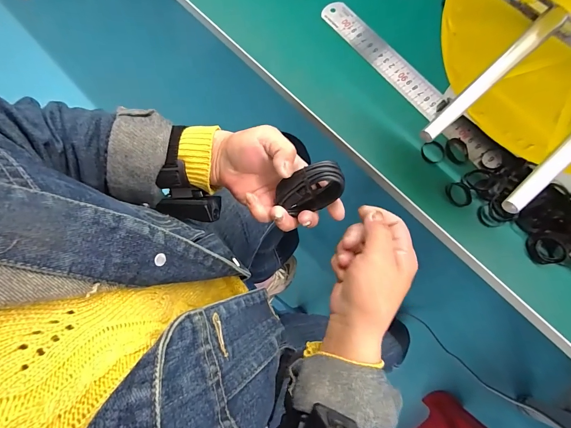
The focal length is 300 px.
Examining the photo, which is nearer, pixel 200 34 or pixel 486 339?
pixel 486 339

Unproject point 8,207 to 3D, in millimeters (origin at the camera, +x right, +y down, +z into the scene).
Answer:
(-122, -3, 133)

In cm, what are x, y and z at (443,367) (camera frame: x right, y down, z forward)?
(48.8, 47.4, 94.2)

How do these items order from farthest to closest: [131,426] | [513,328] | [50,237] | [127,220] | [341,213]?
[513,328] > [341,213] > [127,220] > [50,237] > [131,426]

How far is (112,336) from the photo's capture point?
0.530 ft

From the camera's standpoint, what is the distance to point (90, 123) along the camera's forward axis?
0.945ft

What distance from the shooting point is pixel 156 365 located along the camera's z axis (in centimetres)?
13.7

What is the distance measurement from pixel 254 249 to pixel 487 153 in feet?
1.184

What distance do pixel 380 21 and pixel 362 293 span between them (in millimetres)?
393

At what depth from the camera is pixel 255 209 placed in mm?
289

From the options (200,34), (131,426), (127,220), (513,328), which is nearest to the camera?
(131,426)

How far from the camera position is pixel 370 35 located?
0.388 meters

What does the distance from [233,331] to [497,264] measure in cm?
28.8

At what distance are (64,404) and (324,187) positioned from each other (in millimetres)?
240

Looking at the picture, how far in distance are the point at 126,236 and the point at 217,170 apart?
0.146m

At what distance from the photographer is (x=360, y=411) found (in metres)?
0.222

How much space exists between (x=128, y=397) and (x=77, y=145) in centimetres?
24.5

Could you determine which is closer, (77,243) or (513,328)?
(77,243)

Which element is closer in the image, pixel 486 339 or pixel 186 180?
pixel 186 180

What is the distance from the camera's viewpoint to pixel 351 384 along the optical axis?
227 millimetres

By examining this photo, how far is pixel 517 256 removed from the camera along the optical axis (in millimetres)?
318

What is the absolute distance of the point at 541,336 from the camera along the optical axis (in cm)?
79.8

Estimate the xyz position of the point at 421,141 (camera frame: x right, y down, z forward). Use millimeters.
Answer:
(154, -82, 345)
